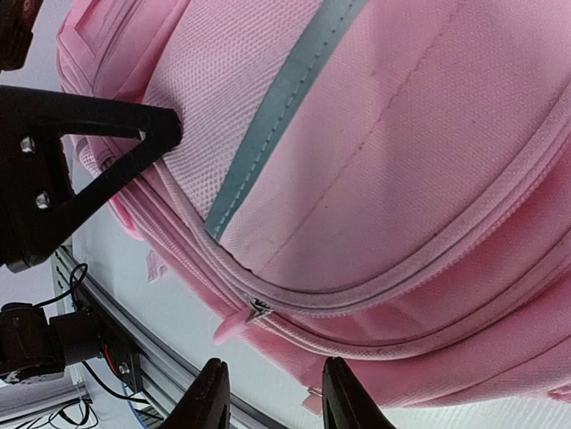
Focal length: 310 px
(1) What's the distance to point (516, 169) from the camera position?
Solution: 63 millimeters.
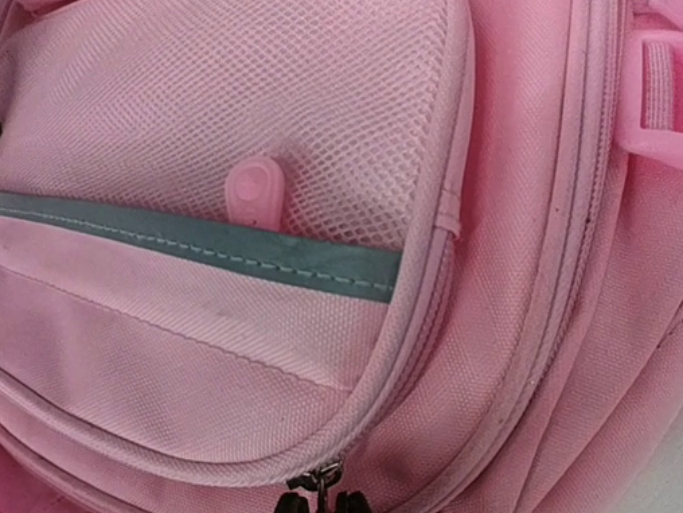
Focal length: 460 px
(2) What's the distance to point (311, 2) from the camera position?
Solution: 106 millimeters.
